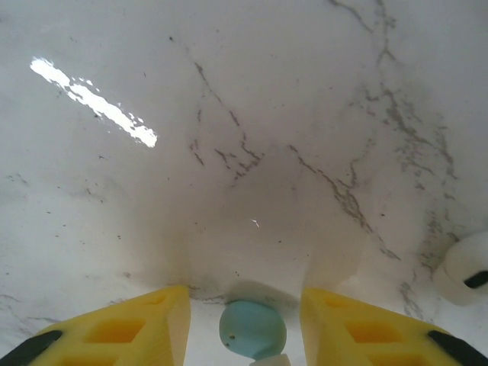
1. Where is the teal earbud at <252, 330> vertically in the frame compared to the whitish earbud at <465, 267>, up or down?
down
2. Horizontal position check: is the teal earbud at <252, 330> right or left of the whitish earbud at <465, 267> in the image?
left
